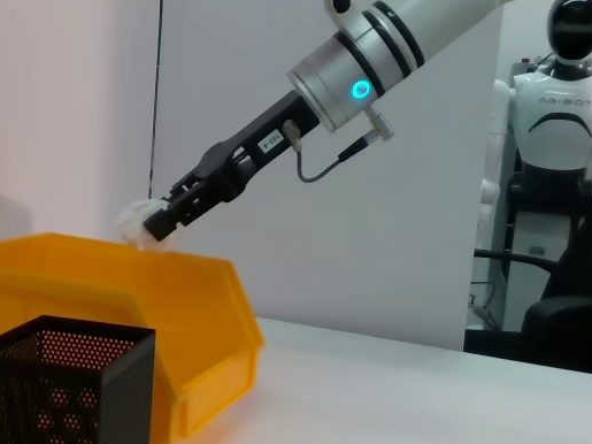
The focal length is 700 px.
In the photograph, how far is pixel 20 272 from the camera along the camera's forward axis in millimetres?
455

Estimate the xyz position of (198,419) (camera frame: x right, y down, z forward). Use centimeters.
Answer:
(-6.3, 12.8, 45.5)

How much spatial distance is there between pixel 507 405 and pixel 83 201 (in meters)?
0.466

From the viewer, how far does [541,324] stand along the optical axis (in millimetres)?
1305

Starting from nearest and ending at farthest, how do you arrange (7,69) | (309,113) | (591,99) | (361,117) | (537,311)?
(309,113), (7,69), (361,117), (537,311), (591,99)

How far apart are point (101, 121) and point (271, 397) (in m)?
0.358

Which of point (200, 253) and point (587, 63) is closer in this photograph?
point (200, 253)

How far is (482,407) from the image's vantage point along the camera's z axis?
2.048 feet

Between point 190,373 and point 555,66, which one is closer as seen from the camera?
point 190,373

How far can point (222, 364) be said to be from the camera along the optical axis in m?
0.493

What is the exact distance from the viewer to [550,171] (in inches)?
87.53

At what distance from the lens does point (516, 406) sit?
2.084 ft

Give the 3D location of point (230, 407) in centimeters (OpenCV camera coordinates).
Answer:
(-5.3, 15.1, 56.9)

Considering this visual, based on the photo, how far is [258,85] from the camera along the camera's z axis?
0.818m

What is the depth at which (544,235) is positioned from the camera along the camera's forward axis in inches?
90.97

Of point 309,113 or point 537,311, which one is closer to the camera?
point 309,113

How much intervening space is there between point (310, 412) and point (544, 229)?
190.6 centimetres

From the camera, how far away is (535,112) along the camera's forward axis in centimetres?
218.4

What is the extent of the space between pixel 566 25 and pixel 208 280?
5.956ft

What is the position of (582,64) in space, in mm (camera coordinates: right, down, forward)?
(854, -470, 2147)

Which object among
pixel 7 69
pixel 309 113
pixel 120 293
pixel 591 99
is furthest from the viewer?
pixel 591 99

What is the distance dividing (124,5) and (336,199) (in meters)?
0.321

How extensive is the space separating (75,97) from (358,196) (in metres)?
0.327
